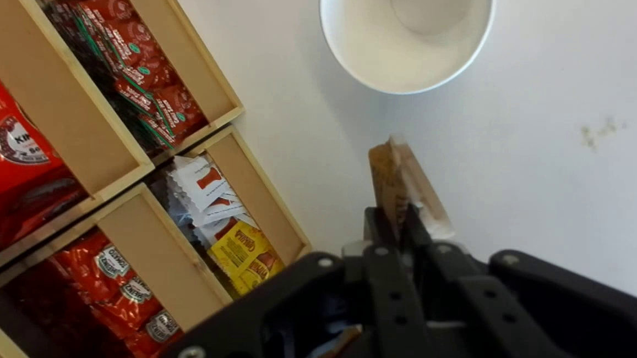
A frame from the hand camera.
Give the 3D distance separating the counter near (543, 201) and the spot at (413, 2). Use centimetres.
19.5 cm.

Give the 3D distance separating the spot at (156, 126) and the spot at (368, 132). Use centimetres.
19.1 cm.

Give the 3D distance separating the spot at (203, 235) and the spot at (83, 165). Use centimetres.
14.5 cm.

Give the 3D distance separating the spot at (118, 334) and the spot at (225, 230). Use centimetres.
13.0 cm.

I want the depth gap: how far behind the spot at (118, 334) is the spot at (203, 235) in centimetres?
7.6 cm.

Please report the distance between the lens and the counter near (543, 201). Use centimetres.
33.8 cm.

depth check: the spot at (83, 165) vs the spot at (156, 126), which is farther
The spot at (156, 126).

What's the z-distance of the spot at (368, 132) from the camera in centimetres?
37.1 cm.

